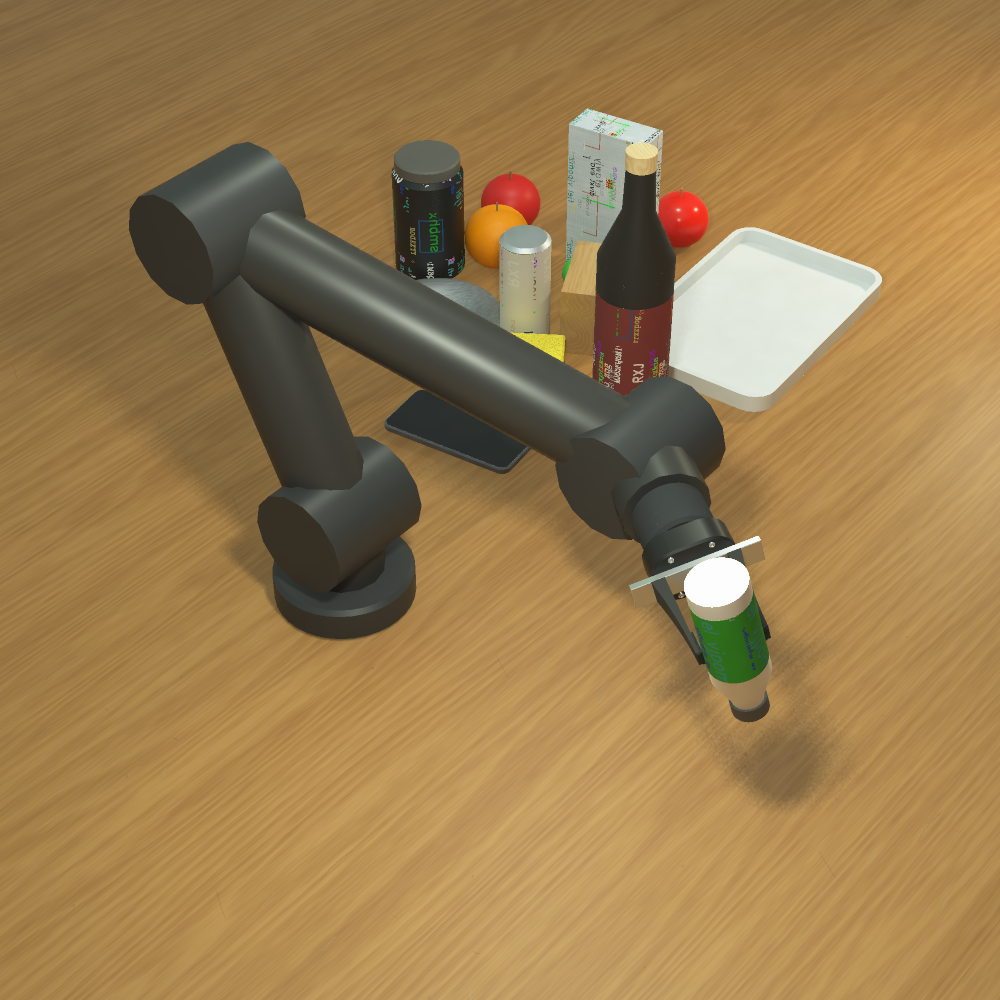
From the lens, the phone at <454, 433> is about 6.3 feet away.
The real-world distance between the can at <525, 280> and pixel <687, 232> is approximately 0.9 feet.
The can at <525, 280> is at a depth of 6.4 feet.
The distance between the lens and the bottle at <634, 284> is 5.9 feet.
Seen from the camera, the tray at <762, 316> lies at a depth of 6.8 feet.
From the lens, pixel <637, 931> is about 4.8 feet away.
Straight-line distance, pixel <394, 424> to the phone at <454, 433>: 0.2 feet.
